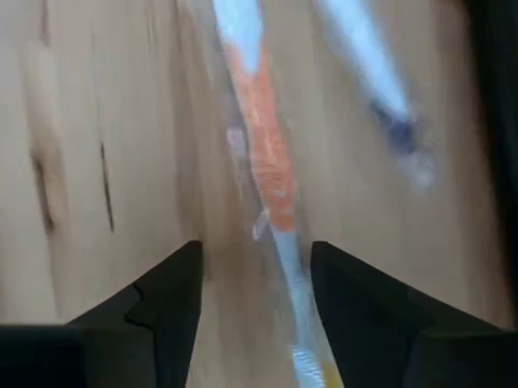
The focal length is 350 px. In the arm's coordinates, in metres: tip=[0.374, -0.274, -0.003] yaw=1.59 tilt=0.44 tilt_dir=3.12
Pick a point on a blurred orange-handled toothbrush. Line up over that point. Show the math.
Blurred orange-handled toothbrush: at (269, 205)
Where the gripper would land: (256, 254)
Gap right in the image ≈ 0.004 m
Gap up in the image ≈ 0.016 m
Image right, in the arm's axes = (cos(yaw), sin(yaw)) = (cos(1.59), sin(1.59)) = (-0.019, 1.000)
Image up, in the arm's axes = (-sin(yaw), cos(yaw)) = (-1.000, -0.019)
Move = gap right · image right + gap up · image up = 0.004 · (-0.019, 1.000) + 0.016 · (-1.000, -0.019) = (-0.016, 0.004) m
New position = tip + move = (0.374, -0.274) + (-0.016, 0.004) = (0.358, -0.270) m
Length of the move = √((-0.016)² + 0.004²) = 0.016 m
Lined up before moving (within 0.02 m)? 0.016 < 0.02, so yes
